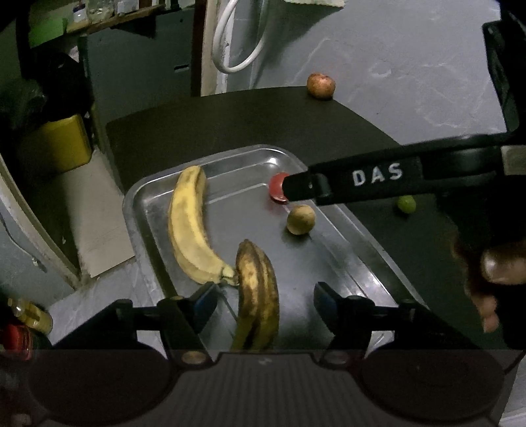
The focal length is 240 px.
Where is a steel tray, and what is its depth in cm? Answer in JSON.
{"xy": [154, 196], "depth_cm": 23.9}
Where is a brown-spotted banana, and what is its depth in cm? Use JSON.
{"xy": [258, 295], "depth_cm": 16.3}
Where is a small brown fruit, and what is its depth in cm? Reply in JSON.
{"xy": [301, 219], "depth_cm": 22.1}
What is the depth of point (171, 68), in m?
0.836
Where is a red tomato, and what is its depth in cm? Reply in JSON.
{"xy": [275, 189], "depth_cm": 24.6}
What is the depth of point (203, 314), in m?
0.129
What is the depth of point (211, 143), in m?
0.311
